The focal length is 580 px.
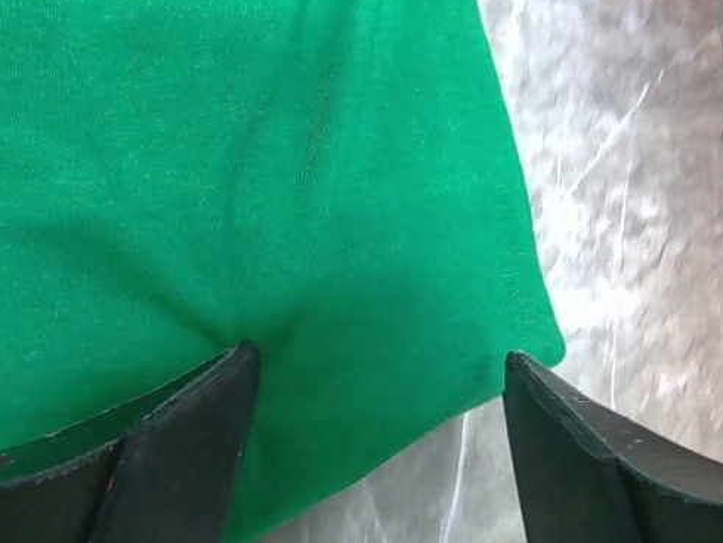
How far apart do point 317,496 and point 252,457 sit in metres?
0.023

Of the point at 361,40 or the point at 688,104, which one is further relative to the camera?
the point at 688,104

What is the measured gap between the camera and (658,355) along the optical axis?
0.246m

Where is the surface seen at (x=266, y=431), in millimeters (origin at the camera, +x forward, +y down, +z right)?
(157, 43, -26)

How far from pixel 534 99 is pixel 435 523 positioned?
0.159 meters

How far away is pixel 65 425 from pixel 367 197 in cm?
9.8

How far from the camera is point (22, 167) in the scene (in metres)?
0.137

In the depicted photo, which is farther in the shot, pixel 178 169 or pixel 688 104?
pixel 688 104

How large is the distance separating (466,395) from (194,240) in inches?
3.82

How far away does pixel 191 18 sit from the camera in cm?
15.8

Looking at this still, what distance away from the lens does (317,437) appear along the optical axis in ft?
0.536

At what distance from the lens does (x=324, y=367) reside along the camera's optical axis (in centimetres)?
16.6

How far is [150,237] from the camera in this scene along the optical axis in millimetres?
147

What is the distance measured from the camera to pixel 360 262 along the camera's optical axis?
0.561ft

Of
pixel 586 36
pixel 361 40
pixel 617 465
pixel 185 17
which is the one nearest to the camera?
pixel 617 465

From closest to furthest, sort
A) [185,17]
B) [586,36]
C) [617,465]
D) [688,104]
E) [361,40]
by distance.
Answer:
[617,465] < [185,17] < [361,40] < [586,36] < [688,104]

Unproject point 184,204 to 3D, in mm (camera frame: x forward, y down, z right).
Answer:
(152, -17, -45)

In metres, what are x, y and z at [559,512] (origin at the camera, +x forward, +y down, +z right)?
(0.096, 0.042, 0.034)

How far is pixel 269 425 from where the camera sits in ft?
0.517

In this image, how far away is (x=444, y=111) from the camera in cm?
19.2

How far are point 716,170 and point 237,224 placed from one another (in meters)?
0.250

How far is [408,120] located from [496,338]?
7.7 centimetres
